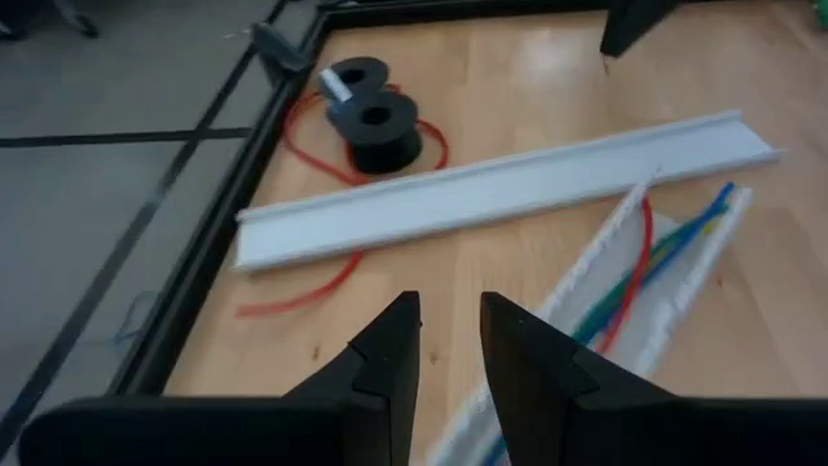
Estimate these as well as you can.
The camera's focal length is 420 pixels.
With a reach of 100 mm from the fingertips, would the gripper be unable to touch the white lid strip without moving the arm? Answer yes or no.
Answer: yes
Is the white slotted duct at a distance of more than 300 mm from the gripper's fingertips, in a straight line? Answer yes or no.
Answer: no
